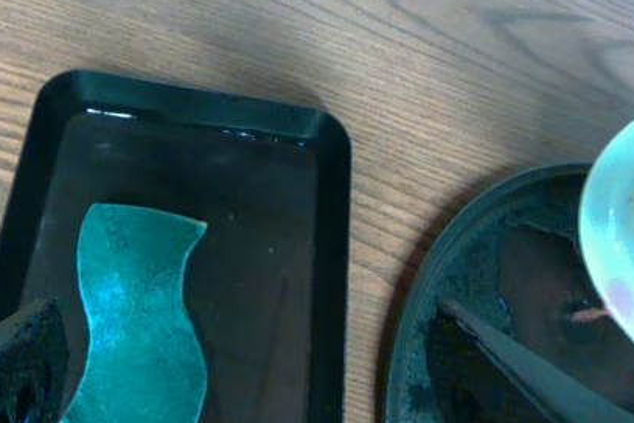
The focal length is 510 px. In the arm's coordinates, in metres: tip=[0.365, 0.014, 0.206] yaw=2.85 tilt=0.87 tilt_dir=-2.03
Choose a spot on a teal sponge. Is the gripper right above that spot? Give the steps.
Teal sponge: pixel (145, 311)
Spot straight below the gripper: (177, 346)
Error right in the picture ≈ -0.018 m
Error up in the picture ≈ 0.018 m
Picture right, in the arm's axes = (cos(yaw), sin(yaw)) = (cos(2.85), sin(2.85)) = (-0.958, 0.287)
Picture up, in the arm's axes = (-sin(yaw), cos(yaw)) = (-0.287, -0.958)
Move = error right × picture right + error up × picture up = -0.018 × (-0.958, 0.287) + 0.018 × (-0.287, -0.958) = (0.012, -0.022) m
Target = tip + move = (0.365, 0.014) + (0.012, -0.022) = (0.377, -0.008) m
Distance to move = √(0.012² + (-0.022)²) = 0.025 m
Lined up (within 0.02 m)? 0.025 ≥ 0.02, so no
